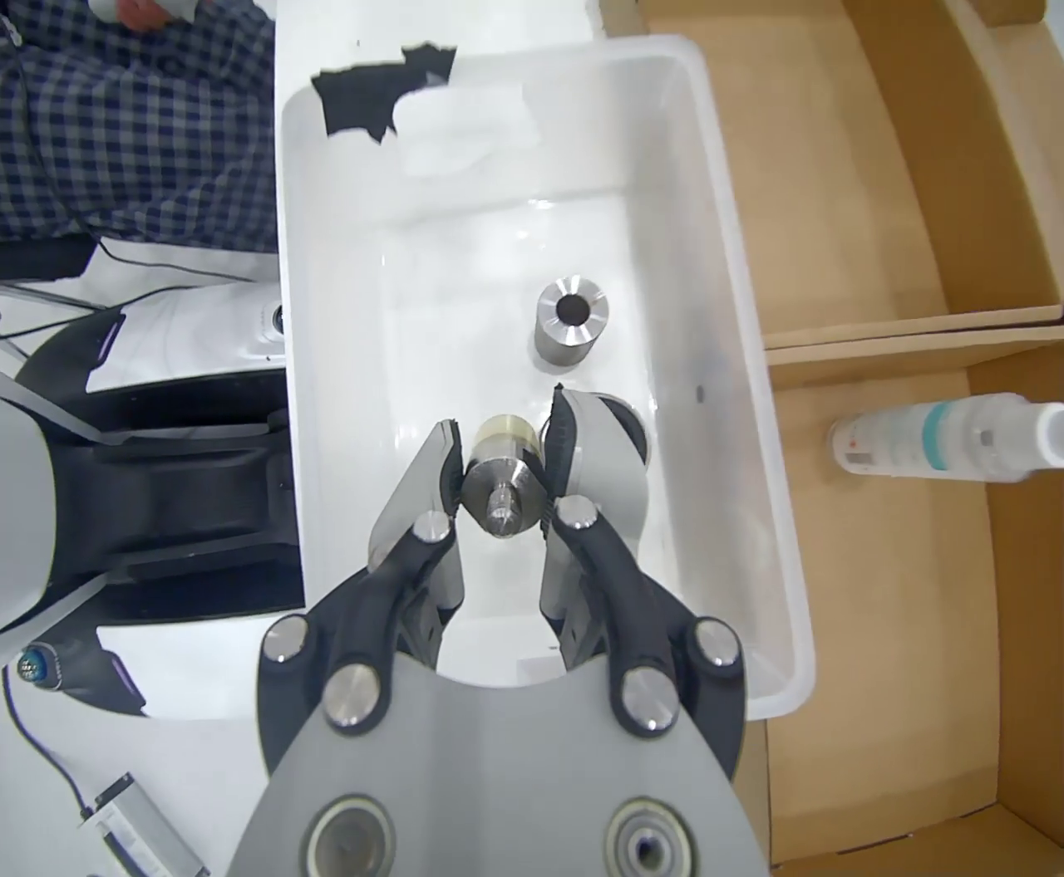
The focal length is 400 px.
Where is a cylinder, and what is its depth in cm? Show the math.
Pixel: (570, 309)
Endpoints: (538, 300), (596, 339)
Span in the image = √((596 - 538)² + (339 - 300)²) = 70 px
Actual span ≈ 3.7 cm
Depth = focal length × actual span / span in the image = 400 × 3.7 / 70 = 21.1 cm
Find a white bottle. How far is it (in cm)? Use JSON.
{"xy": [933, 433], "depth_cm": 17.3}
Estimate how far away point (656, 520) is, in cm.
25.0
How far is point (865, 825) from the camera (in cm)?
22.3
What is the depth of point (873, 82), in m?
0.265
